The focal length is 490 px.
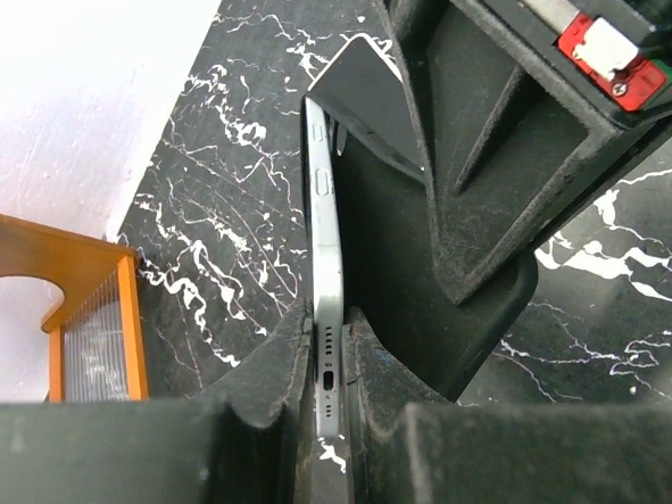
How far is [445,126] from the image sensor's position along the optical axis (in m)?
0.135

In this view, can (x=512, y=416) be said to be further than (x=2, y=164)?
No

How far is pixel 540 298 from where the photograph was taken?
0.270 metres

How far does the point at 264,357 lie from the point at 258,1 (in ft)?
1.740

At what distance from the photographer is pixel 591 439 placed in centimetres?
3.2

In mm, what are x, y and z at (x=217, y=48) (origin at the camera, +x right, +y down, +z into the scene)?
(-137, -235, 568)

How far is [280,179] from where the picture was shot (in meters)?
0.438

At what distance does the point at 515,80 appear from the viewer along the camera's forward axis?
0.343 ft

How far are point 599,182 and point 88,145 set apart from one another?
1.949 feet

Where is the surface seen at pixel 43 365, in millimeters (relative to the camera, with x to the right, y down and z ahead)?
(-386, 150, 644)

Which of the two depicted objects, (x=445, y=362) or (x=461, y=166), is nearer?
(x=461, y=166)

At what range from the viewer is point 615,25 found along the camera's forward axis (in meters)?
0.078

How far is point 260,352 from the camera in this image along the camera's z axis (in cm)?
10.2

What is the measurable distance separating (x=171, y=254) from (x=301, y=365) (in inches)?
18.24

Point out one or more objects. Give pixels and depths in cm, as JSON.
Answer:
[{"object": "phone", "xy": [323, 232], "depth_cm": 13.4}]

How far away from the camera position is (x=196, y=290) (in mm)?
481

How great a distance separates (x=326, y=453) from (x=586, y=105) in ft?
0.987

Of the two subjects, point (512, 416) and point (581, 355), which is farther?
point (581, 355)
